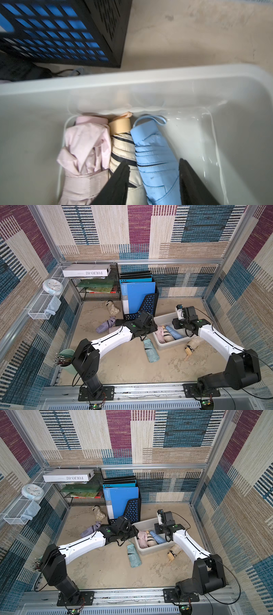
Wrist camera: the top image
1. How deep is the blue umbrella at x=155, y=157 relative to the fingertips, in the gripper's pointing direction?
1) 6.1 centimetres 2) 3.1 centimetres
1
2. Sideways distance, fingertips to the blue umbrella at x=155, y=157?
right by 0.1 centimetres
